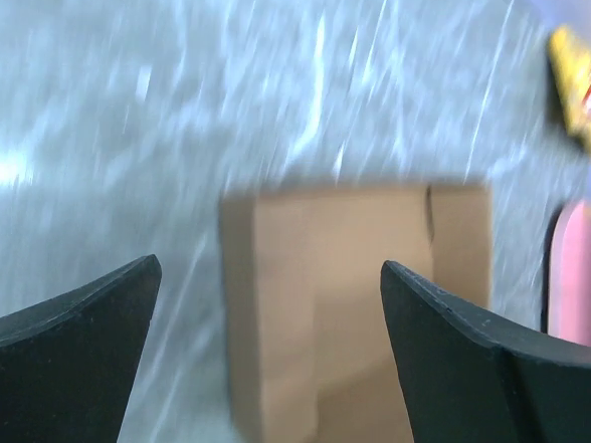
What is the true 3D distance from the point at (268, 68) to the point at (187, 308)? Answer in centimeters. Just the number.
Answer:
19.5
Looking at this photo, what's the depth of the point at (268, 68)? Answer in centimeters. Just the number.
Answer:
31.0
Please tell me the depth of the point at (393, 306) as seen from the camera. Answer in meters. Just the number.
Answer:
0.135
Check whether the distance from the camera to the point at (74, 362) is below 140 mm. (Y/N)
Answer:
Y
